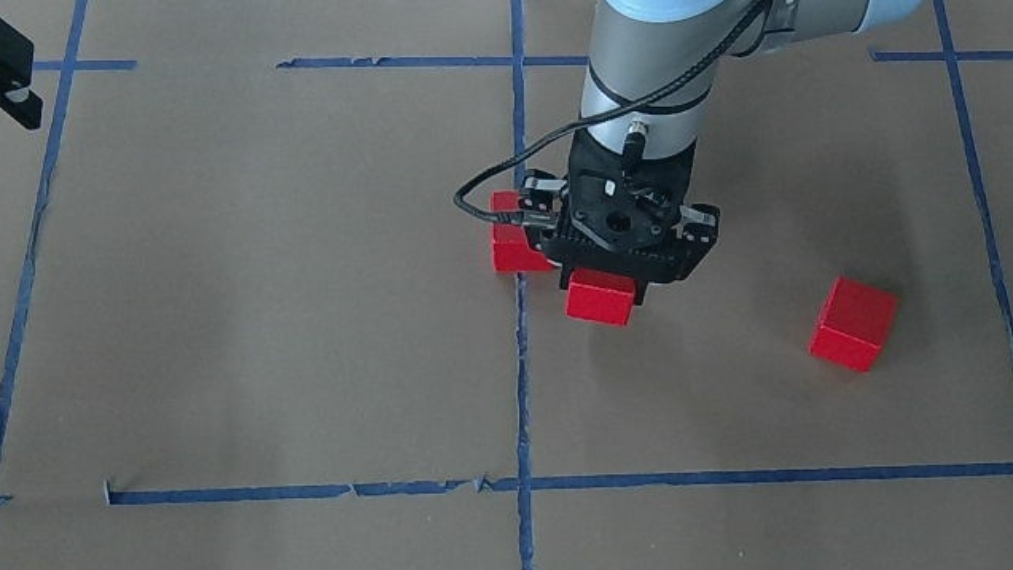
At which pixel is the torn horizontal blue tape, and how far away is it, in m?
(230, 494), 0.820 m
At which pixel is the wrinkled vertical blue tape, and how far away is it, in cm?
(961, 113), 99.7 cm
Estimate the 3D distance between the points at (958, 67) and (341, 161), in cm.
56.6
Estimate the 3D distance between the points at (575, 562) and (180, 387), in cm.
33.6
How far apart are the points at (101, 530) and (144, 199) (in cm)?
28.3
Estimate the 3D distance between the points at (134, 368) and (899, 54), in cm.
72.0
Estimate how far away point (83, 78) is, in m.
0.968
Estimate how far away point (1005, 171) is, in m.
0.970
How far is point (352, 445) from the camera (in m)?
0.843
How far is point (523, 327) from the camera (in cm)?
88.8
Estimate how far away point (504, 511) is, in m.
0.821
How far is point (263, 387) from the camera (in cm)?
85.5
